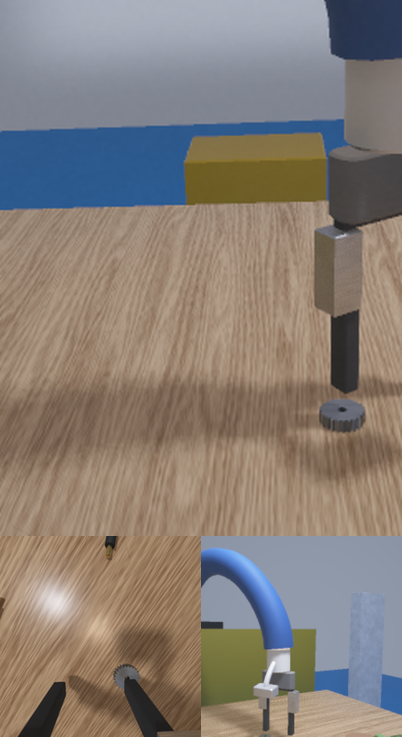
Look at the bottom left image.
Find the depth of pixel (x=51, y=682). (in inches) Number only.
5.8
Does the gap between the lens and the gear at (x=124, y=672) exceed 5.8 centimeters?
yes
